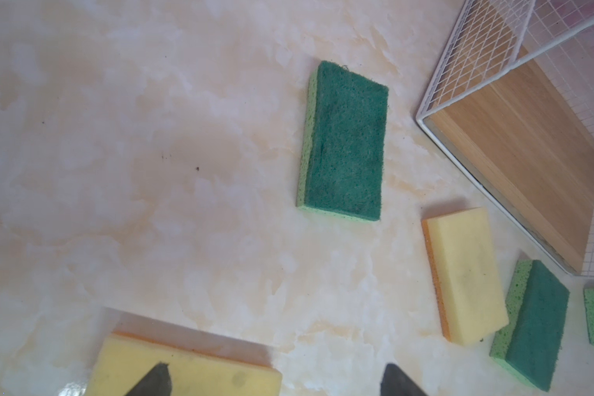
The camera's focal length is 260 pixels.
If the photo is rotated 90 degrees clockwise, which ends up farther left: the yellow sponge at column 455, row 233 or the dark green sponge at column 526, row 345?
the dark green sponge
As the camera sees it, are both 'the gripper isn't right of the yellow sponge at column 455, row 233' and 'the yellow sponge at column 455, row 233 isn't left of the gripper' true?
yes
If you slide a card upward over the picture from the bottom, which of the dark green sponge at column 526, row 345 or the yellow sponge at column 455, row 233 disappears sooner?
the dark green sponge
